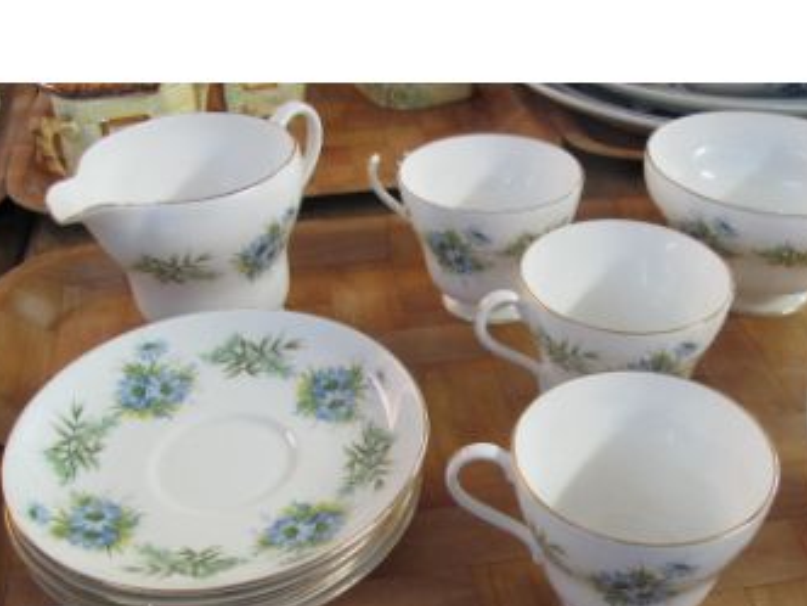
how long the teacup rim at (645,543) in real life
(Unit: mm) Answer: About 81 mm.
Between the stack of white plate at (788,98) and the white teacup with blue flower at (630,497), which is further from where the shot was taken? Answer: The stack of white plate, I'd say.
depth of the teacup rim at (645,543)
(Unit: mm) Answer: Estimated at 423 mm.
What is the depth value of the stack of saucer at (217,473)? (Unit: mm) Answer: Looks like 503 mm.
